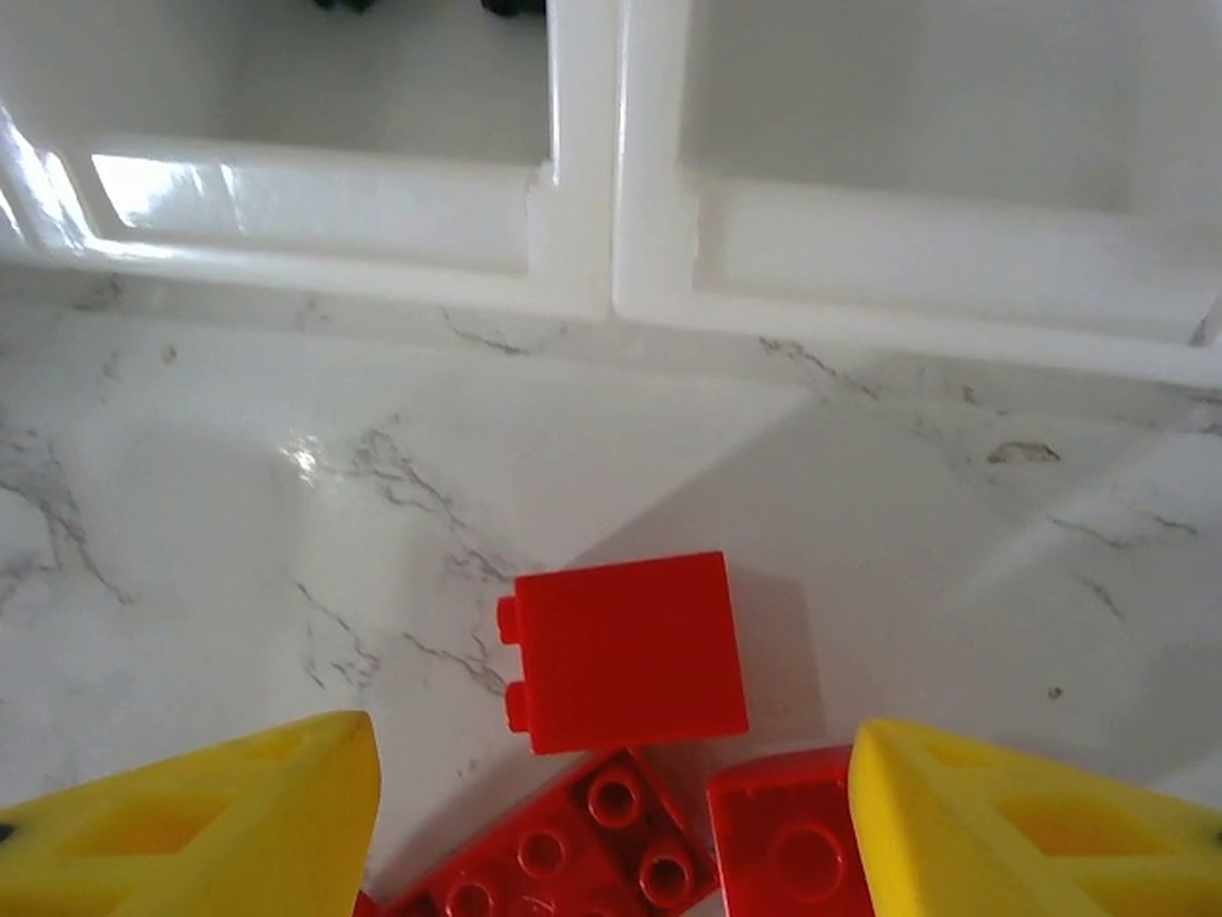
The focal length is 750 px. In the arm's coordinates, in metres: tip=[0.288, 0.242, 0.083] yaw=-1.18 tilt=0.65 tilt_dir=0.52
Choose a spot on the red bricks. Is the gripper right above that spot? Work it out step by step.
Red bricks: pixel (627, 654)
Where the gripper would land: (637, 718)
Offset right in the picture ≈ -0.002 m
Offset up in the picture ≈ 0.011 m
Picture right, in the arm's axes = (cos(yaw), sin(yaw)) = (cos(-1.18), sin(-1.18)) = (0.381, -0.925)
Picture up, in the arm's axes = (-sin(yaw), cos(yaw)) = (0.925, 0.381)
Move = offset right · picture right + offset up · picture up = -0.002 · (0.381, -0.925) + 0.011 · (0.925, 0.381) = (0.009, 0.006) m
New position = tip + move = (0.288, 0.242) + (0.009, 0.006) = (0.297, 0.248) m
Length of the move = √(0.009² + 0.006²) = 0.011 m
Lined up (within 0.02 m)? 0.011 < 0.02, so yes
